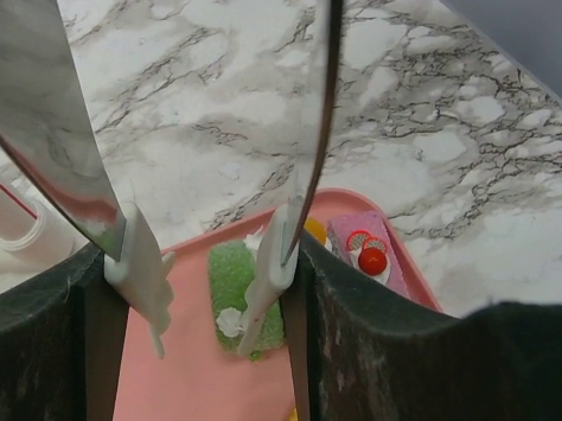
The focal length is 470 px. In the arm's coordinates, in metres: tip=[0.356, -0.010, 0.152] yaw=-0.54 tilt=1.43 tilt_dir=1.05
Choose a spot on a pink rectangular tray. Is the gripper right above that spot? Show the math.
Pink rectangular tray: at (181, 402)
Going straight down, the gripper lands at: (246, 305)
Gap right in the image ≈ -0.043 m
Gap up in the image ≈ -0.036 m
Image right, in the arm's axes = (cos(yaw), sin(yaw)) = (cos(-0.54), sin(-0.54)) = (0.858, -0.514)
Image up, in the arm's axes = (-sin(yaw), cos(yaw)) = (0.514, 0.858)
Move = gap right * image right + gap up * image up = -0.043 * (0.858, -0.514) + (-0.036) * (0.514, 0.858) = (-0.055, -0.009) m
New position = tip + move = (0.356, -0.010) + (-0.055, -0.009) = (0.301, -0.019) m
Distance to move = sqrt((-0.055)^2 + (-0.009)^2) = 0.056 m
Lined up (within 0.02 m)? 0.056 >= 0.02, so no
